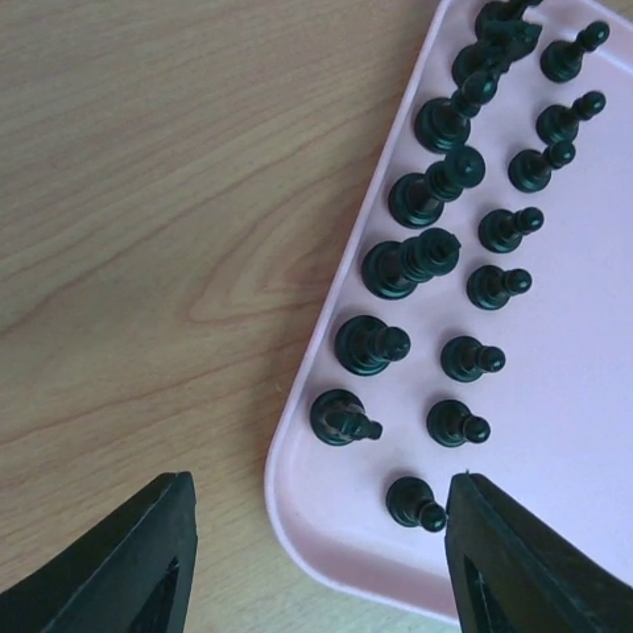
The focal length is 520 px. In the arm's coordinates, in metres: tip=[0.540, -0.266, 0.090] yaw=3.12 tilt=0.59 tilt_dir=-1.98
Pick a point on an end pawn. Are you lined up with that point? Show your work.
End pawn: pixel (414, 503)
Where the gripper would land: (274, 457)
Offset right in the image ~ 0.043 m
Offset up in the image ~ -0.015 m
Image right, in the arm's axes = (cos(yaw), sin(yaw)) = (cos(3.12), sin(3.12)) = (-1.000, 0.022)
Image up, in the arm's axes = (-sin(yaw), cos(yaw)) = (-0.022, -1.000)
Move = offset right * image right + offset up * image up = 0.043 * (-1.000, 0.022) + (-0.015) * (-0.022, -1.000) = (-0.043, 0.016) m
Target = tip + move = (0.540, -0.266) + (-0.043, 0.016) = (0.497, -0.250) m
Length of the move = sqrt((-0.043)**2 + 0.016**2) = 0.046 m
Lined up (within 0.02 m)? 0.046 >= 0.02, so no
